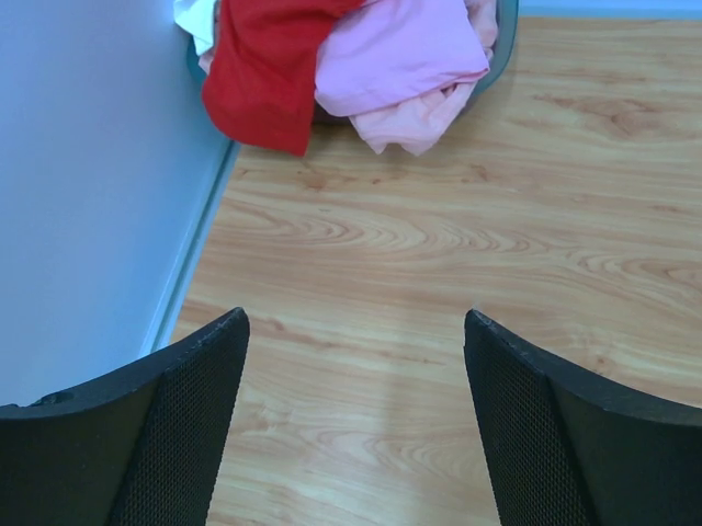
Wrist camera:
- Lateral shift needed to align the end effector with the red cloth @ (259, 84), in cm? Leave out the unit. Count right as positive.
= -9.8
- In gripper-forward terms, how far away is the red cloth from the tips, in cm? Leave out the unit.
= 32.7
